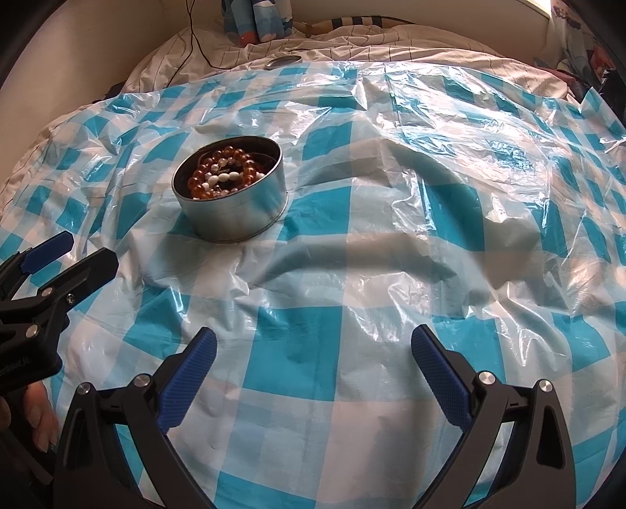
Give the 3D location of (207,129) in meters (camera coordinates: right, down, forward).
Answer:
(-0.147, -0.183, 0.269)

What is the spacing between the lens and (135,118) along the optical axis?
37.8 centimetres

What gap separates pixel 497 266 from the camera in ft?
0.473

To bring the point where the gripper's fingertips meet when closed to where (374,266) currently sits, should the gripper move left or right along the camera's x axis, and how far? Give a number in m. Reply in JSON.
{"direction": "right", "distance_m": 0.038}

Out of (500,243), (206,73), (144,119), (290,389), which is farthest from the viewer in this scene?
(206,73)

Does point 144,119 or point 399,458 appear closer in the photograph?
point 399,458

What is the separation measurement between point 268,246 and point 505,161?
261 millimetres

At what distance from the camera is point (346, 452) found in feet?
0.293

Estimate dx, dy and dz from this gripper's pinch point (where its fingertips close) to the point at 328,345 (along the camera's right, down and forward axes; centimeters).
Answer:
(0.7, 1.0, 0.3)

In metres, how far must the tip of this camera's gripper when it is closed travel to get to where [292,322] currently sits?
0.022

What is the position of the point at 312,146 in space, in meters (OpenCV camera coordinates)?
(-0.003, -0.128, 0.243)

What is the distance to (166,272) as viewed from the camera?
0.557 feet

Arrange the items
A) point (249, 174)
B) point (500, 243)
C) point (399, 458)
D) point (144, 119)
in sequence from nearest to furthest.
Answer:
point (399, 458), point (500, 243), point (249, 174), point (144, 119)

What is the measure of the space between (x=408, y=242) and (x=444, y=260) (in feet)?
0.092

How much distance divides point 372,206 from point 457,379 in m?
0.135

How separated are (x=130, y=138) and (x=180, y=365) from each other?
51.2 cm

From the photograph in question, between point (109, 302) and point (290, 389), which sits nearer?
point (290, 389)

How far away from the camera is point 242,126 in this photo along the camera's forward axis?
0.273 metres

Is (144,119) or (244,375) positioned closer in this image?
(244,375)

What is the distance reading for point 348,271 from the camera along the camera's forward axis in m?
0.156

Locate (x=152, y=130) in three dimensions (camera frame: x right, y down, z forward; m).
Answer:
(-0.289, -0.236, 0.306)

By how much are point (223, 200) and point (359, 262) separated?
10.3 centimetres

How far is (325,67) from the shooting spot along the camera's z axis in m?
0.407

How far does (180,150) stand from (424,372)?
1.103 feet

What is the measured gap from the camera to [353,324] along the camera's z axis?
5.34 inches

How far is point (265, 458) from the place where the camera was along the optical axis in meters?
0.096

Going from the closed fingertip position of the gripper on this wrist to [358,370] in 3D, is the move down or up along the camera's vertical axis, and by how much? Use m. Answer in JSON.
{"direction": "down", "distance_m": 0.021}
